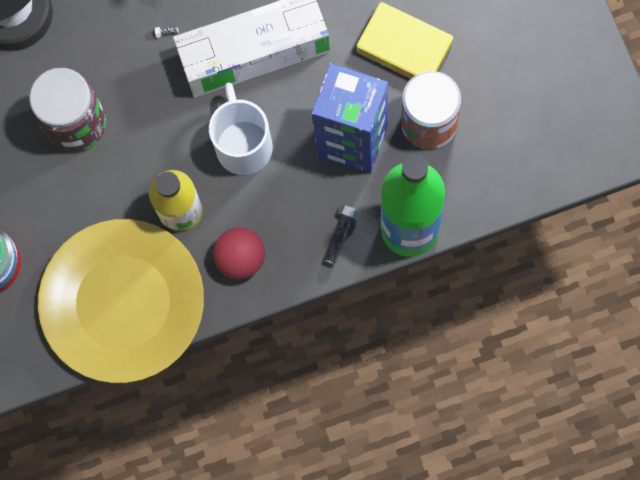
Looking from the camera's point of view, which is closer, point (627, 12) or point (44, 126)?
point (44, 126)

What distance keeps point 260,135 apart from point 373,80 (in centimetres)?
23.9

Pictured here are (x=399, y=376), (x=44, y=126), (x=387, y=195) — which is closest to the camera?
(x=387, y=195)

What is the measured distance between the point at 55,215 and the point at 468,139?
0.554 meters

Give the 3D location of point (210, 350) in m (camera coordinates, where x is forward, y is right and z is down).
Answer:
(2.875, -0.189, 0.191)

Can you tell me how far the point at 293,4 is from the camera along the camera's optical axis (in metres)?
2.180

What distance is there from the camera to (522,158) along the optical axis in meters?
2.193

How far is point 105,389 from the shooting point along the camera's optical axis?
2866mm

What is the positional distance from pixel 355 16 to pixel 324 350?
0.794 m

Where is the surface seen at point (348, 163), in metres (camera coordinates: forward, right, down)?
(2.184, 0.037, -0.100)

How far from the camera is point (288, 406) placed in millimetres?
2848

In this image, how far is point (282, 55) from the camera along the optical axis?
2186 mm

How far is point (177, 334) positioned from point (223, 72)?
34.6 cm

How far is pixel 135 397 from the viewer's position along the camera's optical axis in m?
2.861

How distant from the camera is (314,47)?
2.198 m

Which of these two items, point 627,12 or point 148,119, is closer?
point 148,119

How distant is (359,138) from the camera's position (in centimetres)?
205.3
